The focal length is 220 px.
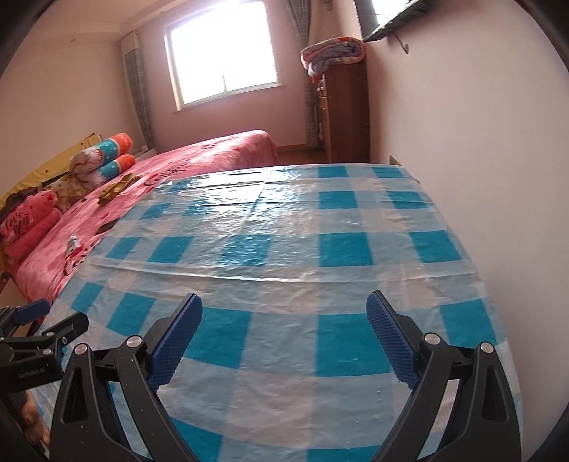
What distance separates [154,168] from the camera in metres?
1.218

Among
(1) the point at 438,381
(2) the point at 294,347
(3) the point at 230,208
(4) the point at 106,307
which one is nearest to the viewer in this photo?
(1) the point at 438,381

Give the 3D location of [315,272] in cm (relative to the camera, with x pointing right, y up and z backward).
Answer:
(2.9, -3.6, -21.4)

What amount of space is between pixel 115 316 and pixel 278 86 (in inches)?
106.47

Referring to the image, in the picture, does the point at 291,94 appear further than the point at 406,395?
Yes

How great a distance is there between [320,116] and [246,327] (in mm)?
2428

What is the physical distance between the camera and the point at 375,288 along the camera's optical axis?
7.36 inches

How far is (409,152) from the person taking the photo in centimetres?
81.7

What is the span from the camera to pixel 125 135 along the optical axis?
5.497ft

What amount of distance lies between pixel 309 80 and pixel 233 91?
3.137 feet

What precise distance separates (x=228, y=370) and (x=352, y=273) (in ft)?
0.469

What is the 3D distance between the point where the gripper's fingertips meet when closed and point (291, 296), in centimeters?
6.7

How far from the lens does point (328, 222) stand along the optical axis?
0.278 m

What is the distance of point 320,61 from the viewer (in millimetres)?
1099

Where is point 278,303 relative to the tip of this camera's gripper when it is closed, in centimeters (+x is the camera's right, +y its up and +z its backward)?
(-0.9, -2.4, -6.0)

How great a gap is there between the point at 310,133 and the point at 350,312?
259.3 cm

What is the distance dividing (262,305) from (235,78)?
291.9 centimetres

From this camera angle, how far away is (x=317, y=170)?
1.387 feet

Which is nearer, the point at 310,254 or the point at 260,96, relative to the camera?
the point at 310,254

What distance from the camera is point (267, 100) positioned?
7.448ft

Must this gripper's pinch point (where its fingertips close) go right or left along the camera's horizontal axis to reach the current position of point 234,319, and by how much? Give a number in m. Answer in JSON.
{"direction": "left", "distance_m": 0.047}

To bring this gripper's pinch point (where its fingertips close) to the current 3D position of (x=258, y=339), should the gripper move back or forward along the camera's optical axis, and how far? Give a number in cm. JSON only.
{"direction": "forward", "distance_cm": 3.2}

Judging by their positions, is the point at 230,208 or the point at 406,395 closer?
the point at 406,395

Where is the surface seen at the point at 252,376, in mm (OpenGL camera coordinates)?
(-25, -103, -136)

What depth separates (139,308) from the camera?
0.191 metres

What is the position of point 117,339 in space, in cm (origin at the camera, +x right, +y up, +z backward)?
(-17.6, -10.8, -15.7)

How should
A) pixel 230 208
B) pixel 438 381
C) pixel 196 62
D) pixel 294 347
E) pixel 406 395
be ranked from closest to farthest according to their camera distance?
pixel 438 381, pixel 406 395, pixel 294 347, pixel 230 208, pixel 196 62
